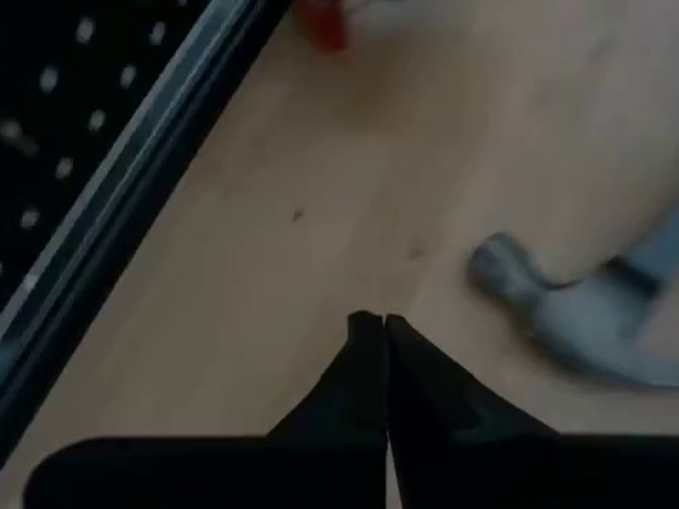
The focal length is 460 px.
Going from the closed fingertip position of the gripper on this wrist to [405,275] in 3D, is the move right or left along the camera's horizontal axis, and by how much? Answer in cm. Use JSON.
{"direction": "right", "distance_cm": 2.4}

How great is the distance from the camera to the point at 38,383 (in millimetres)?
257

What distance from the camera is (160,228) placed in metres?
0.286

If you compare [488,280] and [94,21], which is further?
[94,21]

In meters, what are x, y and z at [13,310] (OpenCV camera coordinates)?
(-0.178, 0.030, 0.246)

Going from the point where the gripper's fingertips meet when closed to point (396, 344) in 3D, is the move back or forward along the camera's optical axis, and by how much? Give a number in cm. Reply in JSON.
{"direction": "back", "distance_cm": 2.3}

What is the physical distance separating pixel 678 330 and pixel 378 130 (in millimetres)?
177

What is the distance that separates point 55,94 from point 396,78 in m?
0.187

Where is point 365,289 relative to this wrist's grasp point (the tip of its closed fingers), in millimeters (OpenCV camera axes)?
(4, -2, 125)

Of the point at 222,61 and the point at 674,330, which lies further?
the point at 222,61

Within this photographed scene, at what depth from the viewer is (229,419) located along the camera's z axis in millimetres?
228

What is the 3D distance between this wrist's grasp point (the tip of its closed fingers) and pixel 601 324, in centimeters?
11.8

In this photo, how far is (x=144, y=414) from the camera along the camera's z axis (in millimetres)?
241

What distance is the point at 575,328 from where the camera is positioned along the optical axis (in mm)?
182

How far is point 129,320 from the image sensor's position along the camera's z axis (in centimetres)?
26.6

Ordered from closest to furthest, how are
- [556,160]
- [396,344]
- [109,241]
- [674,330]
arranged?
[396,344], [674,330], [556,160], [109,241]

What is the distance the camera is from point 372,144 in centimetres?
26.7

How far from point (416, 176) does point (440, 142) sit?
25mm

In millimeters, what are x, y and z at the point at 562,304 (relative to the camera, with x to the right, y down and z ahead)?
(91, 20, 186)

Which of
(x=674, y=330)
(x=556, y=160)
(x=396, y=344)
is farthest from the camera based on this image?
(x=556, y=160)

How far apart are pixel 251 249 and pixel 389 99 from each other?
122 mm

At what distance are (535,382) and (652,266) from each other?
0.067 m

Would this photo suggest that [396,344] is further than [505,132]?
No

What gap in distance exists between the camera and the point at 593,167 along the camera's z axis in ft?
0.741

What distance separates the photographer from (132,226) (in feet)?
0.911

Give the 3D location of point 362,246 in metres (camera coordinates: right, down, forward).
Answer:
(0.012, -0.004, 0.244)

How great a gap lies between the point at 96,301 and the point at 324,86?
7.60 inches
